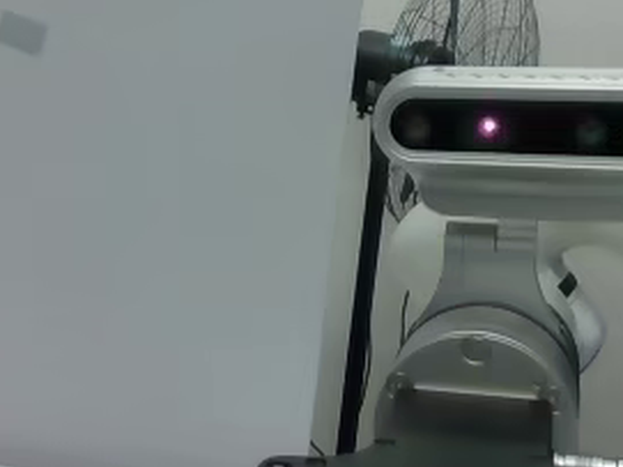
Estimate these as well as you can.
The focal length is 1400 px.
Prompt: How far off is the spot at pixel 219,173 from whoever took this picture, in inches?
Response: 33.0 in

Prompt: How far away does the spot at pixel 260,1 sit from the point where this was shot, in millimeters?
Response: 825 mm

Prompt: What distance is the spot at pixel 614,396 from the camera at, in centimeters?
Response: 209.8 cm

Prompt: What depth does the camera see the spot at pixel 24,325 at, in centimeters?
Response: 85.2 cm

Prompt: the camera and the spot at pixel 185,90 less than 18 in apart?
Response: Nope

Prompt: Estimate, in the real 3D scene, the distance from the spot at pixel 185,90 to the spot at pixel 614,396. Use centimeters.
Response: 140.1 cm

